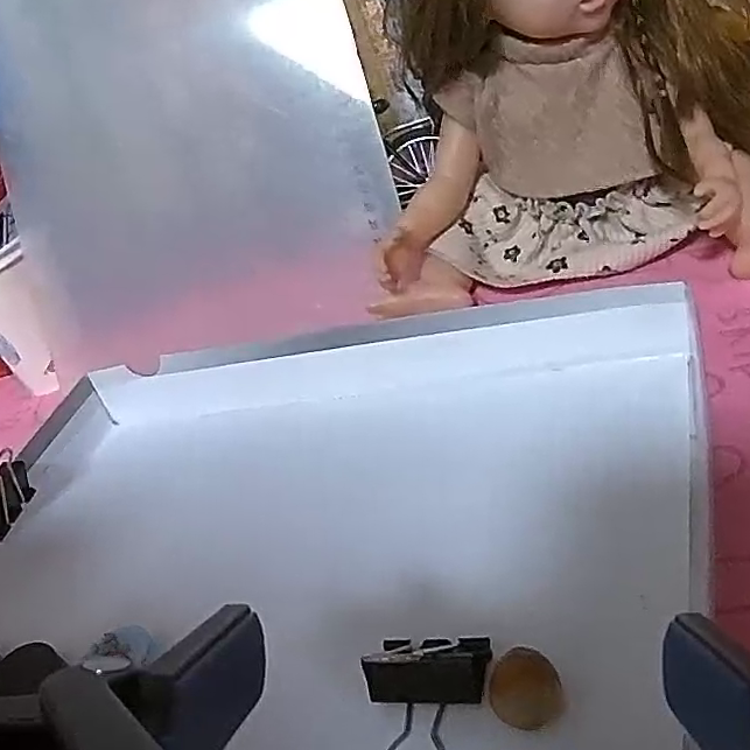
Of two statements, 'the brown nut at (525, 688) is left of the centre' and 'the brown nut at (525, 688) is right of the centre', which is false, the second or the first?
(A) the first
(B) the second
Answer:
A
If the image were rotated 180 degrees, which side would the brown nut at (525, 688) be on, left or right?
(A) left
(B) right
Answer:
A
